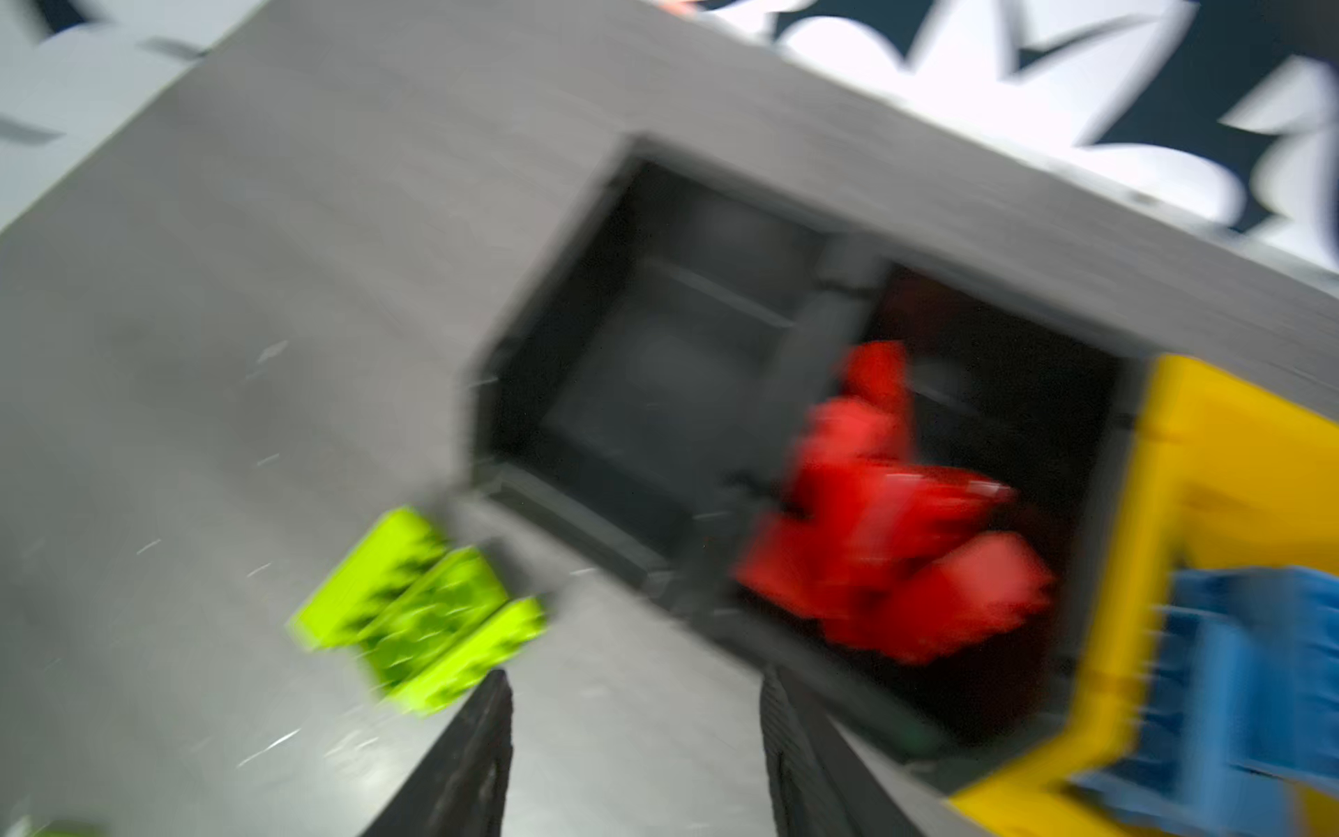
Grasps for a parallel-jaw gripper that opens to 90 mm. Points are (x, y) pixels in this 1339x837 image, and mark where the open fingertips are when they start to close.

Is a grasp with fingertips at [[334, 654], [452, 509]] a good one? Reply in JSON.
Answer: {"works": true}

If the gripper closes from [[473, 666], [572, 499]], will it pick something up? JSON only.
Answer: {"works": false, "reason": "finger_hits_object"}

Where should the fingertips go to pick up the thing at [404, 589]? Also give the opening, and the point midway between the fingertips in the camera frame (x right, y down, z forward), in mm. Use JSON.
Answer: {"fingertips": [[379, 705], [499, 536]], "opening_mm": 90, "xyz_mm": [-104, 92, 237]}

